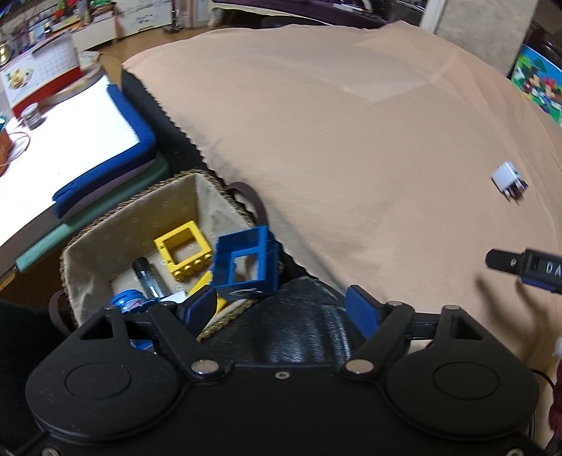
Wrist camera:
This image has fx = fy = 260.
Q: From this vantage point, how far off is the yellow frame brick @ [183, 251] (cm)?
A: 35.2 cm.
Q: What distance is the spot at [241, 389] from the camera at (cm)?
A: 5.3 cm.
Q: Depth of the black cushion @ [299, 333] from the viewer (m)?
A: 0.202 m.
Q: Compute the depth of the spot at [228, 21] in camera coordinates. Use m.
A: 1.859 m.
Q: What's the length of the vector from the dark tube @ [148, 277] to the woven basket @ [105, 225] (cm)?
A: 8.7 cm.
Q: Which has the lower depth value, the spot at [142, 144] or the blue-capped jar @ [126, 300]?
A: The blue-capped jar @ [126, 300].
